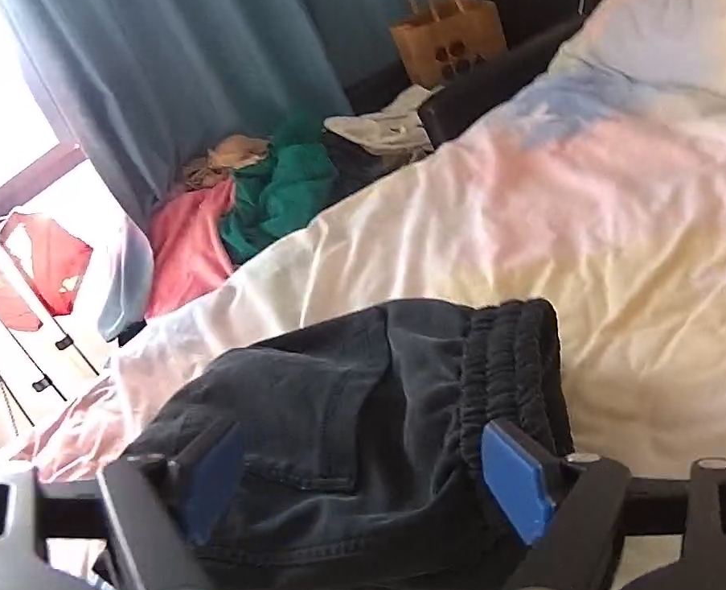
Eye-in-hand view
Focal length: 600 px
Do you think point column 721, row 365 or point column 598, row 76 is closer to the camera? Point column 721, row 365 is the nearer one.
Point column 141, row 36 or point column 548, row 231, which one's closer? Should be point column 548, row 231.
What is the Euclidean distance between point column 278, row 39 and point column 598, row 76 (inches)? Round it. Straight line: 45in.
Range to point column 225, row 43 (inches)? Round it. About 66in.
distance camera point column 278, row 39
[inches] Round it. The camera is 68in from point column 278, row 39.
